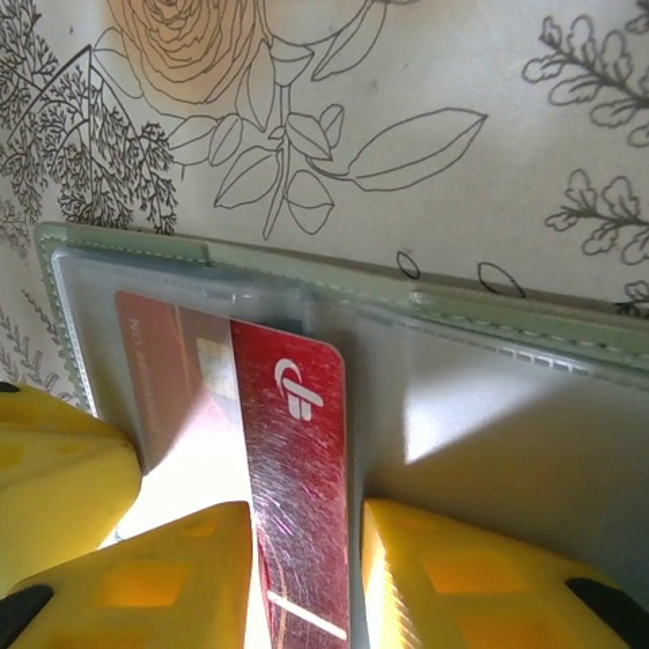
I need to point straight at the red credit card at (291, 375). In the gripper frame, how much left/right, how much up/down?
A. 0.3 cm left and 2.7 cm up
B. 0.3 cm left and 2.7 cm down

A. 0.3 cm left and 2.7 cm up

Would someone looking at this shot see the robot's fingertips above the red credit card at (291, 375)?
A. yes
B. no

B. no

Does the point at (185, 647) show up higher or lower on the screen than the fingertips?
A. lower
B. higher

A. lower

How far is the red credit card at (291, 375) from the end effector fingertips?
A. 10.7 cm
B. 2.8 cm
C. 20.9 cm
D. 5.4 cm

B. 2.8 cm

